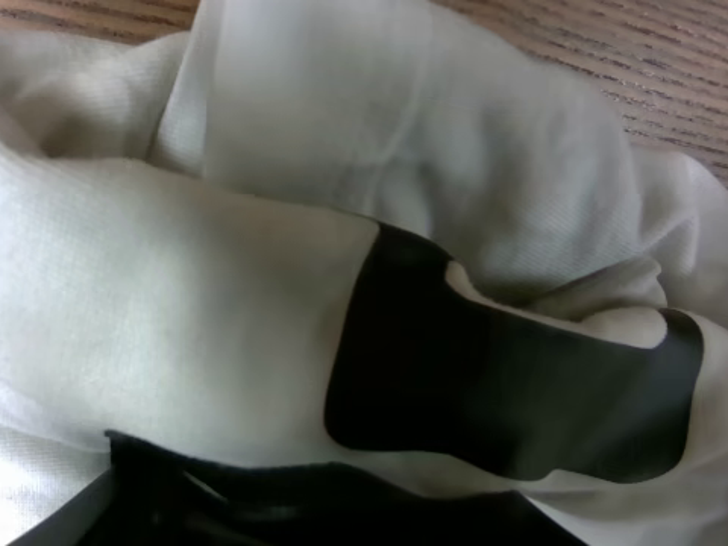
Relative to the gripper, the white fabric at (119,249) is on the left.
